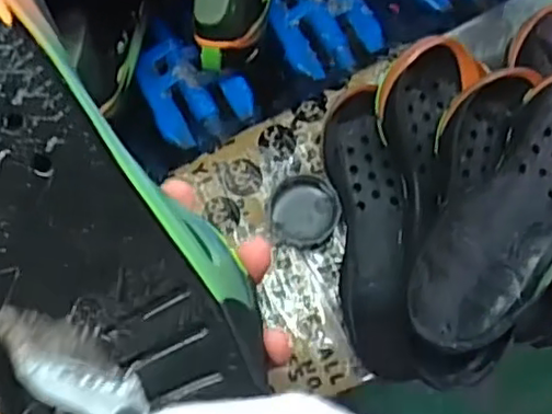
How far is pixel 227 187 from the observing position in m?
0.621

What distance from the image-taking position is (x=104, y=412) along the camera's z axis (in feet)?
0.748

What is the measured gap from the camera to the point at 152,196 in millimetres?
229

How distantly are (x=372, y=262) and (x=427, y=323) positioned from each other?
13.6cm

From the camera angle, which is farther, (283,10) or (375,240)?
(283,10)

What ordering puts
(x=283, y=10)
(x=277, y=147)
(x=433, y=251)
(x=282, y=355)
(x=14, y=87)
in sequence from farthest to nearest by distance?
(x=283, y=10) > (x=277, y=147) > (x=433, y=251) > (x=282, y=355) > (x=14, y=87)

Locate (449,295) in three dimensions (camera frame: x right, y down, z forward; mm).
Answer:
(119, 61, 476)

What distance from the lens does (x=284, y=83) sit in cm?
79.5

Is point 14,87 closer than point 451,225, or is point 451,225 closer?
point 14,87

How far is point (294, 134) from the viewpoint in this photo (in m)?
0.634

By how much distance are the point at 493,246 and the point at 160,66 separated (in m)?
0.366

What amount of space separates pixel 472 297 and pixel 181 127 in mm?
327

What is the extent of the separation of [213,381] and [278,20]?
0.503 m

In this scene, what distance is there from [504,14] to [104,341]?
1.744 ft

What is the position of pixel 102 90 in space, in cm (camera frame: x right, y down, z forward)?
(-14.8, -9.8, 59.9)

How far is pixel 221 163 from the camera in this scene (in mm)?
628

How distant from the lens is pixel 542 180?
0.502 meters

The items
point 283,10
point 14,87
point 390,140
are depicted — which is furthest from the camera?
point 283,10

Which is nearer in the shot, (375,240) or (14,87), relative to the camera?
(14,87)

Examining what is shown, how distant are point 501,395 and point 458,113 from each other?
76.5cm

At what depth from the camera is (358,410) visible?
4.761 ft

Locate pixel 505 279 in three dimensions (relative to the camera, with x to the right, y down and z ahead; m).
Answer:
(0.161, 0.052, 0.490)

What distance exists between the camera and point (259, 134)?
63.4 centimetres
